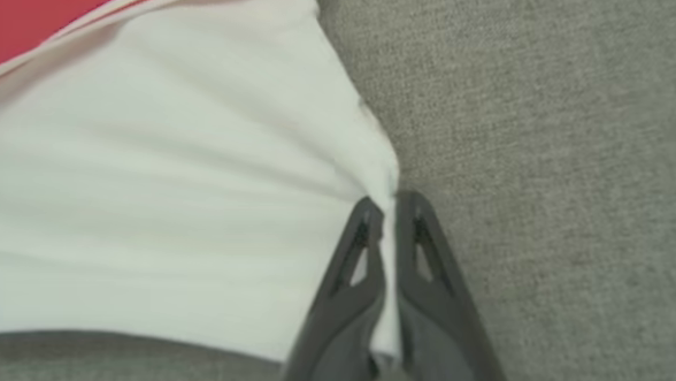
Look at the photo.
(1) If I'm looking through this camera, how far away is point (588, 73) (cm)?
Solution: Point (588, 73) sits about 12.0 centimetres away.
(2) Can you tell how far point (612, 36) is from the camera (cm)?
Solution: It's 12.3 centimetres away.
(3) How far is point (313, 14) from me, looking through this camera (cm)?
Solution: Estimated at 14.9 centimetres.
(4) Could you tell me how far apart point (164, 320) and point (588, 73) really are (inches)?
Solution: The distance is about 4.2 inches.
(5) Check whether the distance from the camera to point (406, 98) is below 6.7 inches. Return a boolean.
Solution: True
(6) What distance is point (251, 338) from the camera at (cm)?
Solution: I'd say 11.6 centimetres.
